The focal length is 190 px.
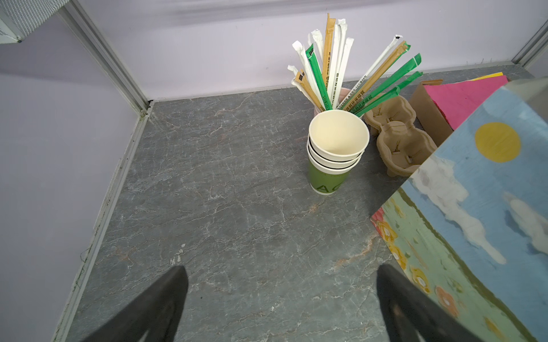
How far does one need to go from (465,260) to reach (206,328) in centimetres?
34.5

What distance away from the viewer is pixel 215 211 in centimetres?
39.0

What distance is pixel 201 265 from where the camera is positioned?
1.116 ft

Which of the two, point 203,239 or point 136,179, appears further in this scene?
point 136,179

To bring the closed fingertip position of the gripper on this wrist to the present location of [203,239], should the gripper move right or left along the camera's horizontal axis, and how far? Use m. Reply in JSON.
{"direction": "left", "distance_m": 0.139}

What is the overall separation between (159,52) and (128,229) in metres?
0.420

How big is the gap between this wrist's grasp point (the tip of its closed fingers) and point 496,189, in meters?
0.192

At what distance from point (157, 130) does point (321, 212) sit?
0.468 meters

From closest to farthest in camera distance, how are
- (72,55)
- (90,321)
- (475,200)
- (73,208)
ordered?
(475,200) < (90,321) < (73,208) < (72,55)

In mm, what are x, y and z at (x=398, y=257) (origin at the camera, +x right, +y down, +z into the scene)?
(195, 134, 311)

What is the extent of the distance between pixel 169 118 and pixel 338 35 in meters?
0.465

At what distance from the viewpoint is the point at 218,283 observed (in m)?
0.324

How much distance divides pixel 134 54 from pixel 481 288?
30.07 inches

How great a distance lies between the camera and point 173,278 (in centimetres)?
8.5

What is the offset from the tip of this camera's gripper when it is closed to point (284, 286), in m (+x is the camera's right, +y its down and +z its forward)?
(0.012, 0.131, 0.222)

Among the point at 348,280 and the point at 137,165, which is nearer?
the point at 348,280

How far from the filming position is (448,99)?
1.442 feet

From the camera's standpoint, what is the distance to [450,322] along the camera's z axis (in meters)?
0.062

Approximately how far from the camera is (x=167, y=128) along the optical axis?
52.1 centimetres

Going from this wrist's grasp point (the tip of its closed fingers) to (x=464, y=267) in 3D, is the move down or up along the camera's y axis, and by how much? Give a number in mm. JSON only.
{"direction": "down", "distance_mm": 44}

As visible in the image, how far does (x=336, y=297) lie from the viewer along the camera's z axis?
0.999 ft

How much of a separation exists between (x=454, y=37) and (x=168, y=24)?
2.527 feet

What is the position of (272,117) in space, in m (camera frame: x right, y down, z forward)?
(-0.013, -0.129, 0.518)

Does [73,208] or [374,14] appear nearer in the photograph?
[73,208]

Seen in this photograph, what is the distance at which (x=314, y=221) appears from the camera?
368 millimetres

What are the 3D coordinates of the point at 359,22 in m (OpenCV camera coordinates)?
(0.210, -0.353, 0.497)

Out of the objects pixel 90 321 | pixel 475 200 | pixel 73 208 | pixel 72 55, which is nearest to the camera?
pixel 475 200
